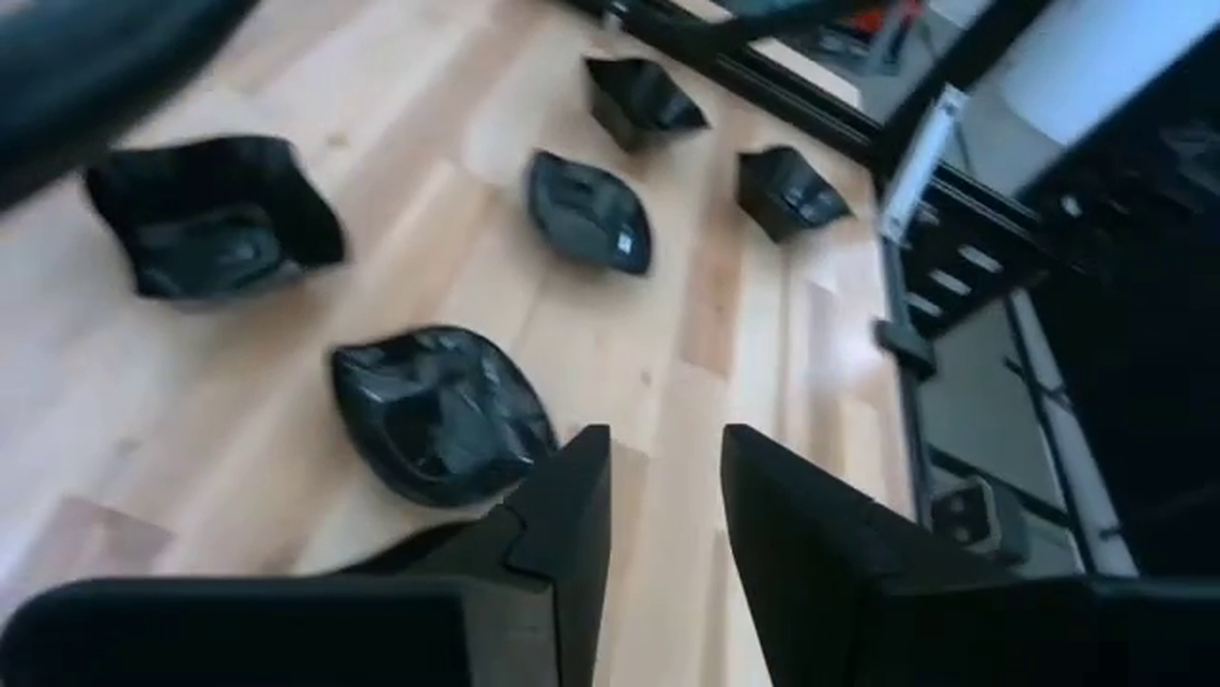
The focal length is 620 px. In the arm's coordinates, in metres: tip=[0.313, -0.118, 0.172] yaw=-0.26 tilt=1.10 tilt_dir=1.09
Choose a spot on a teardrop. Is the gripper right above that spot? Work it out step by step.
Teardrop: pixel (441, 409)
Going straight down, the gripper lands at: (459, 682)
Error right in the image ≈ -0.030 m
Error up in the image ≈ 0.101 m
Image right, in the arm's axes = (cos(yaw), sin(yaw)) = (cos(-0.26), sin(-0.26)) = (0.966, -0.257)
Image up, in the arm's axes = (-sin(yaw), cos(yaw)) = (0.257, 0.966)
Move = error right · image right + error up · image up = -0.030 · (0.966, -0.257) + 0.101 · (0.257, 0.966) = (-0.003, 0.105) m
Target = tip + move = (0.313, -0.118) + (-0.003, 0.105) = (0.310, -0.013) m
Distance to move = √((-0.003)² + 0.105²) = 0.105 m
Lined up (within 0.02 m)? 0.105 ≥ 0.02, so no
